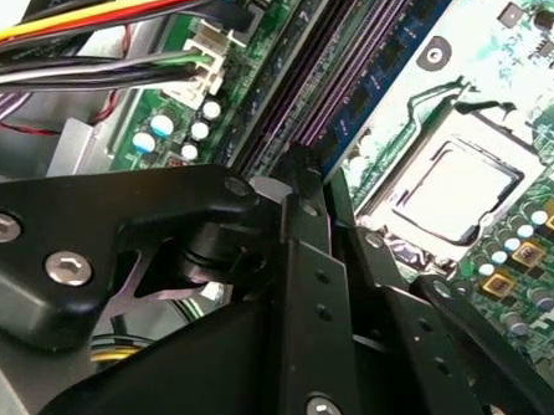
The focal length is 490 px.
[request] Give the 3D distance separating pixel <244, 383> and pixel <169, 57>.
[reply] Roughly 0.095 metres.
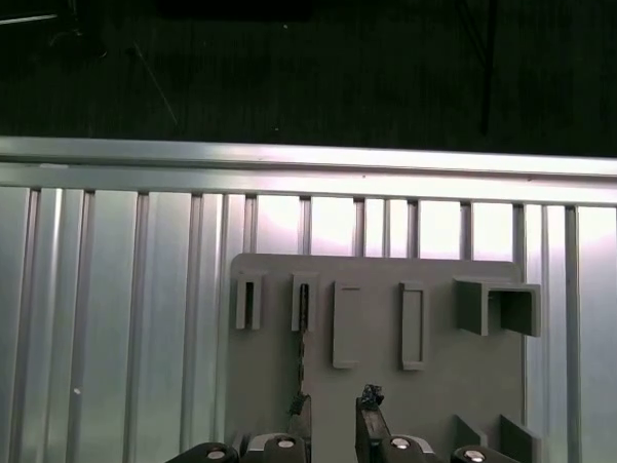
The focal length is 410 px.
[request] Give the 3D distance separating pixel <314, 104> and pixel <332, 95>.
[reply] Roughly 0.054 metres.
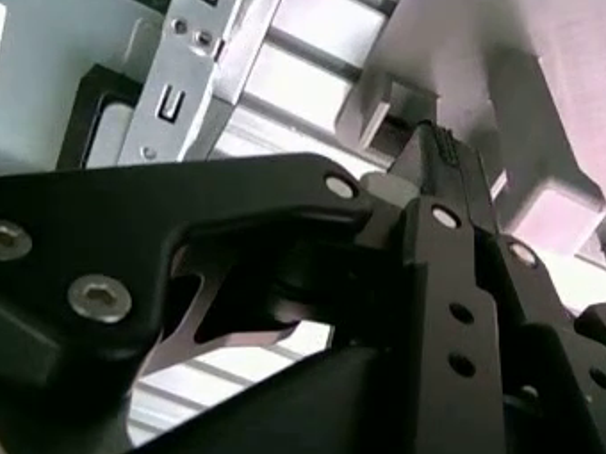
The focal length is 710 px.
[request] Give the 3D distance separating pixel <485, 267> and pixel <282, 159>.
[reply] Roughly 0.040 metres.
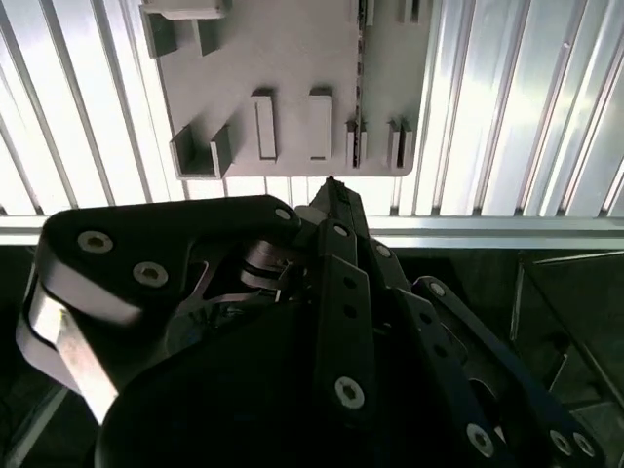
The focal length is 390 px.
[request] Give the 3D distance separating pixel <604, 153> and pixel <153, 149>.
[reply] Roughly 0.399 metres.
